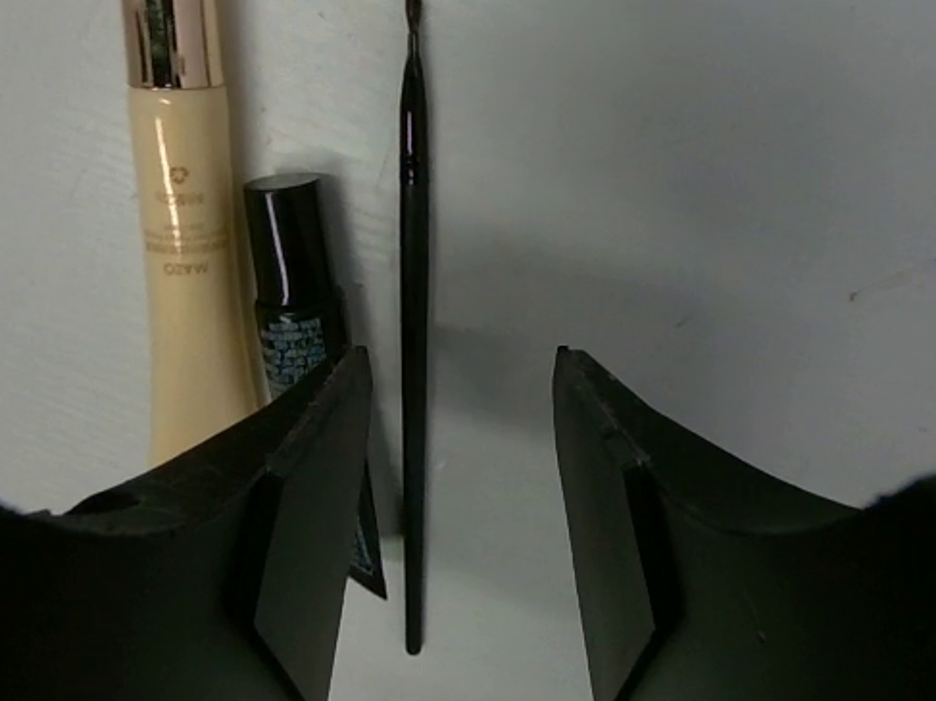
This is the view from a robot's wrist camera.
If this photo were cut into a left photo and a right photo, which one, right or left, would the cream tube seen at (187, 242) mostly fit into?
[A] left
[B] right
A
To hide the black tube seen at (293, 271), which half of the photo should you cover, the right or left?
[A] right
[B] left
B
